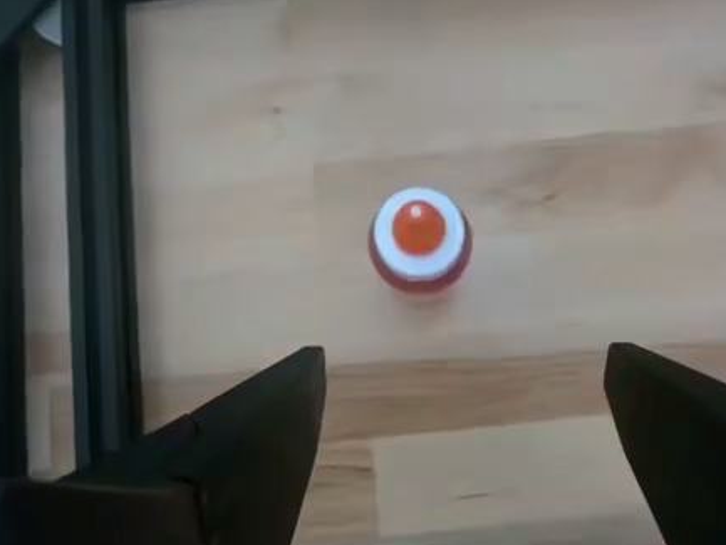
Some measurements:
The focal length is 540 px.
point (500, 302) camera depth: 24.9 centimetres
closer to viewer point (461, 482) vs point (39, 138): point (461, 482)
point (512, 267) z-depth: 25.0 centimetres
distance point (461, 482) to point (694, 388): 18.2 centimetres
spatial distance point (512, 267) to point (433, 440): 8.8 centimetres
camera proximity point (406, 89) vs point (694, 388): point (694, 388)
measured depth of point (433, 440): 24.6 centimetres
line length point (406, 89) to point (500, 302): 11.4 centimetres
